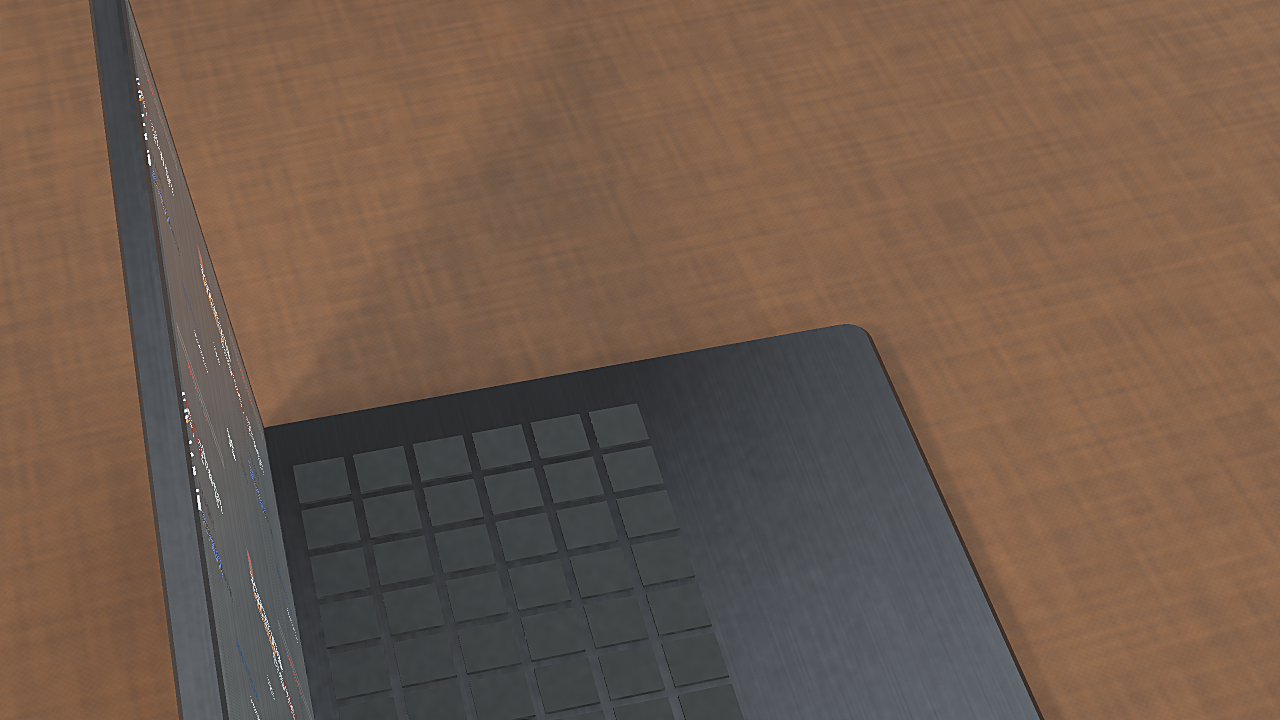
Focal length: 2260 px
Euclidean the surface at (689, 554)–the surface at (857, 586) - 2.0 inches
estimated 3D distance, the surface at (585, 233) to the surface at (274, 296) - 4.4 inches
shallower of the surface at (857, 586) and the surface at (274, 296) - The surface at (857, 586)
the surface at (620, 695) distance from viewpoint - 25.4 inches
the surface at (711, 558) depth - 26.8 inches
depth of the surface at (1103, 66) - 34.1 inches
